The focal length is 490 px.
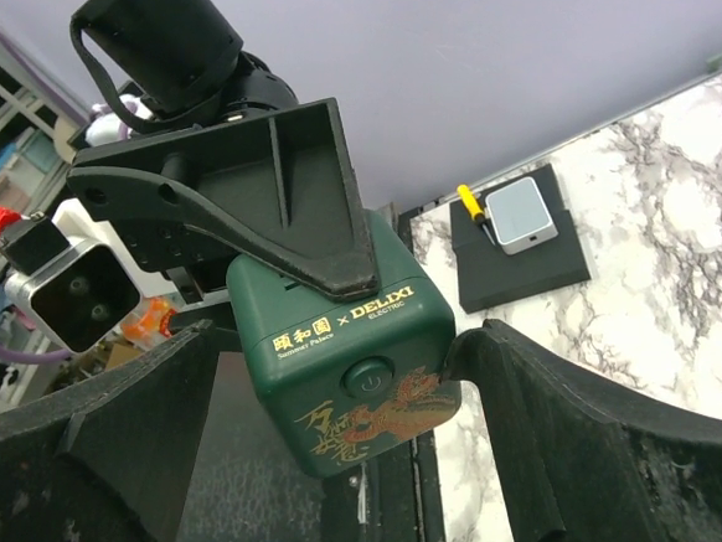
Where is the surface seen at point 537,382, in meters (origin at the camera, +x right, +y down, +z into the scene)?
(0.035, 0.022, 0.096)

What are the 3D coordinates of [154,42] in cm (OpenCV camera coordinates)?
(-9.5, -10.5, 22.1)

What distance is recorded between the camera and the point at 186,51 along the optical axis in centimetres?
22.8

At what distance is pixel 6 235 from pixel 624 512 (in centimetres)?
23.4

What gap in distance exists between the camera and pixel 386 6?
63.7 centimetres

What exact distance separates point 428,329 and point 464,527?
17.38 inches

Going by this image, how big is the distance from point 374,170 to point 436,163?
10.5cm

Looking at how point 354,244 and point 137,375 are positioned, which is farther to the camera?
point 354,244

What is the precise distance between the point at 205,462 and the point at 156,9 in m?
0.69

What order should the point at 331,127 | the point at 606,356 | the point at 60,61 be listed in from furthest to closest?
the point at 60,61
the point at 606,356
the point at 331,127

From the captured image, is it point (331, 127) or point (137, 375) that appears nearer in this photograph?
point (137, 375)

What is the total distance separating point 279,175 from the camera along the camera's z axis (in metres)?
0.16

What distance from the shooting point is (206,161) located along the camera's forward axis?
0.576 feet

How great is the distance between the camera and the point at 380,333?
12.3 cm

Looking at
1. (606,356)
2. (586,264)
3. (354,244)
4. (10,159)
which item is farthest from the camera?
(10,159)

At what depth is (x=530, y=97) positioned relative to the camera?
2.392ft

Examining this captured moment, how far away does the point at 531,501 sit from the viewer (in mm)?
101

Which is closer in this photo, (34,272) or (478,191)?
(34,272)

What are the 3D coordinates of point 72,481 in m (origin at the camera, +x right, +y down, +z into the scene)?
(-0.044, 0.032, 0.073)

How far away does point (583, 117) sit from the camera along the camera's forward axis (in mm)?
753

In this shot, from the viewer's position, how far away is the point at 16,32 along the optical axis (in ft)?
2.09

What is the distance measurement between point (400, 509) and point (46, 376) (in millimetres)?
2307

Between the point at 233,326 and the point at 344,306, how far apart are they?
0.341ft
